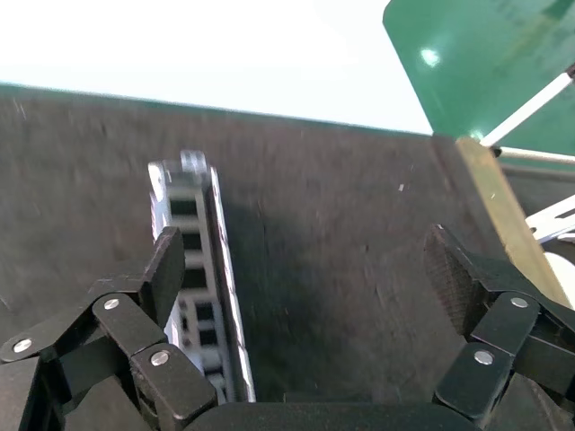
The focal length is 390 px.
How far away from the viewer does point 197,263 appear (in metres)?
0.201

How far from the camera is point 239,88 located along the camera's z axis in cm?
42.1

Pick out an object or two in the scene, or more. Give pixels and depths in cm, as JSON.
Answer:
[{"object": "dark felt", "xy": [331, 206], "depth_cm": 26.4}]

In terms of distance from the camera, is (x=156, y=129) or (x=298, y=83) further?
(x=298, y=83)

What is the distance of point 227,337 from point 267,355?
1.02 inches

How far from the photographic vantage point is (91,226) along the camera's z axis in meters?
0.194

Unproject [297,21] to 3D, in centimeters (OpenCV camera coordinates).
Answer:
(1.3, -26.1, 52.6)

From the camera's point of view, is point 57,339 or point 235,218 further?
point 235,218

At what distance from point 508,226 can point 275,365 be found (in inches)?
9.00

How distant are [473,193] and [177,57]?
28.5 cm

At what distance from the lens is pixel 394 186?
299 mm

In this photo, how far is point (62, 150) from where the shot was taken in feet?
0.686

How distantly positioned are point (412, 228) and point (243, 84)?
25.0 centimetres

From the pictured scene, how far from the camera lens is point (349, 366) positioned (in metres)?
0.211

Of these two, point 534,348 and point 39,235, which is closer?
point 534,348

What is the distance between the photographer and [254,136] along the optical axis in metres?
0.269

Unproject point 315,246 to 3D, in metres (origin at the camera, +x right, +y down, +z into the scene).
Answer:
(0.017, 0.019, 0.243)

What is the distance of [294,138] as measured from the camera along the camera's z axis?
284mm
